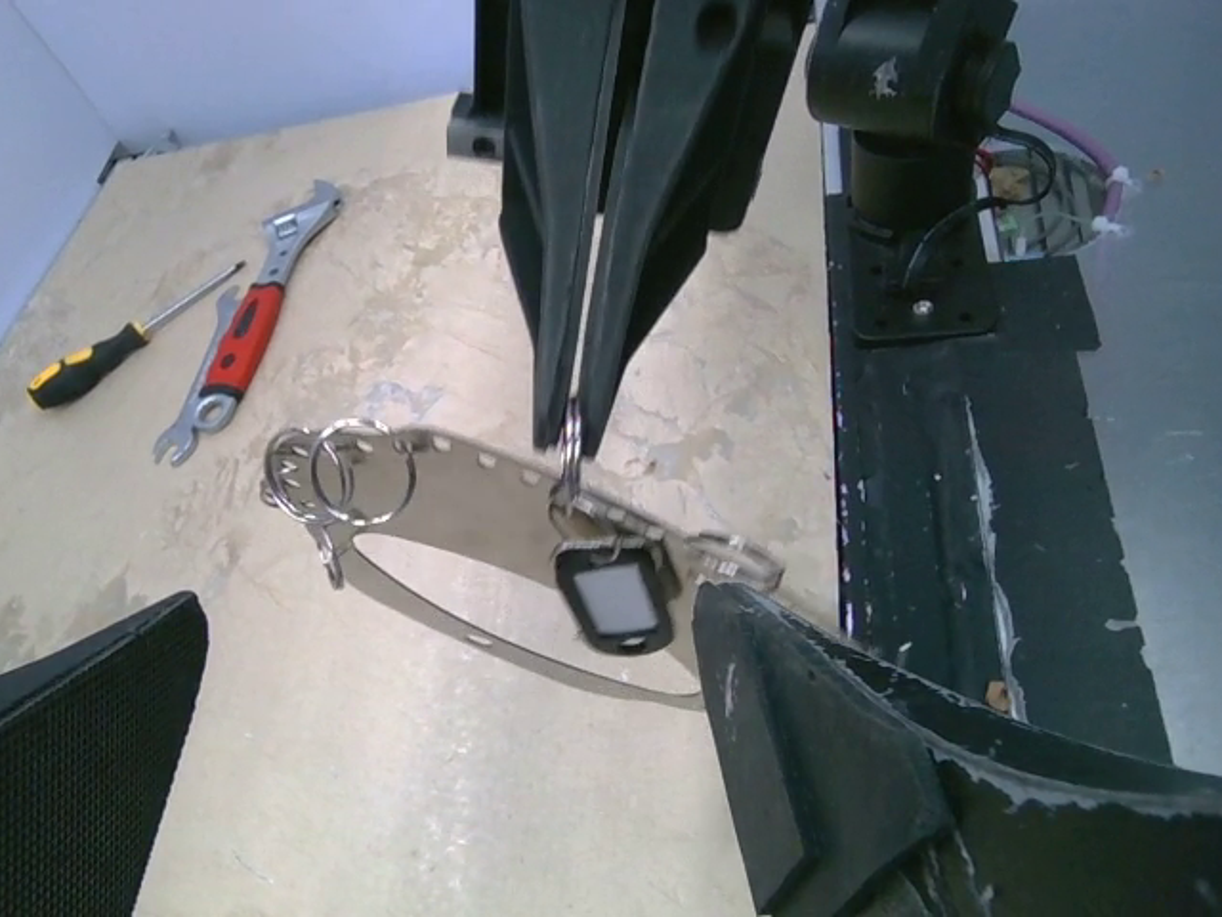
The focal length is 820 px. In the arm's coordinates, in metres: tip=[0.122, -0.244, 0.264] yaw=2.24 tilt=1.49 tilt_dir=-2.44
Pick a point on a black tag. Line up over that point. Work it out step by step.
Black tag: at (608, 574)
Spot straight below the gripper: (684, 869)
Error right in the picture ≈ 0.023 m (measured parallel to the ground, though from here the point appears left of the landing spot)
Error up in the picture ≈ 0.013 m
Picture right, in the arm's axes = (cos(yaw), sin(yaw)) = (cos(2.24), sin(2.24)) = (-0.620, 0.784)
Picture up, in the arm's axes = (-sin(yaw), cos(yaw)) = (-0.784, -0.620)
Move = error right * picture right + error up * picture up = 0.023 * (-0.620, 0.784) + 0.013 * (-0.784, -0.620) = (-0.024, 0.010) m
Target = tip + move = (0.122, -0.244) + (-0.024, 0.010) = (0.098, -0.234) m
Length of the move = sqrt((-0.024)^2 + 0.010^2) = 0.026 m
Already lined up (within 0.02 m)? 0.026 >= 0.02, so no
